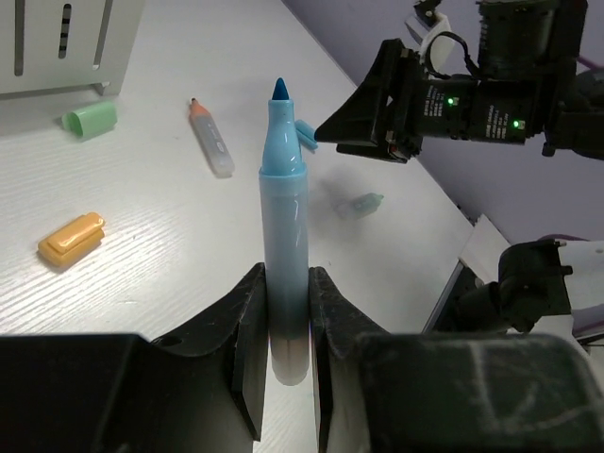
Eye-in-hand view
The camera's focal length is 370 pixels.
pixel (226, 389) depth from viewpoint (millimeters): 51
pixel (332, 331) to pixel (243, 217) dist (millimeters): 316
pixel (243, 217) z distance from camera (millimeters): 386
pixel (263, 19) depth value (millimeters): 631
pixel (263, 19) → pixel (461, 83) length (millimeters): 430
camera depth of pixel (310, 117) (millimeters): 559
